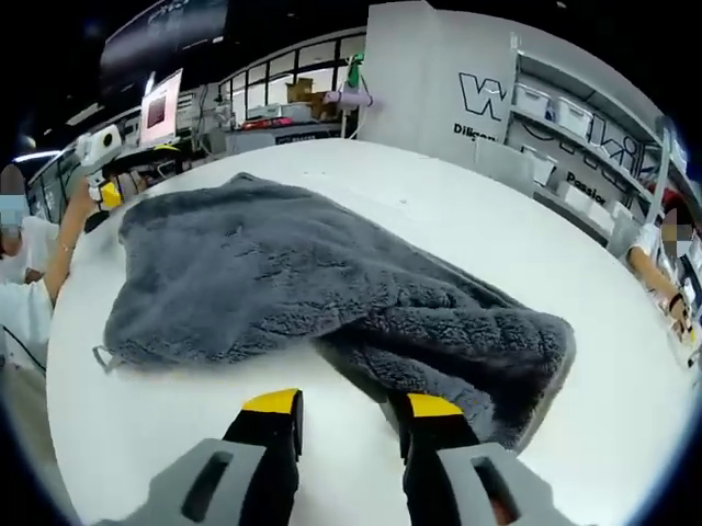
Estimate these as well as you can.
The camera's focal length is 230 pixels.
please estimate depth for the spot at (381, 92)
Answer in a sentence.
That's 202 centimeters.
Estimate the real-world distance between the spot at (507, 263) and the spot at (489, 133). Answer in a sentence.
It's about 226 centimeters.
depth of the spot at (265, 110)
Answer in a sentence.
Its depth is about 208 centimeters.
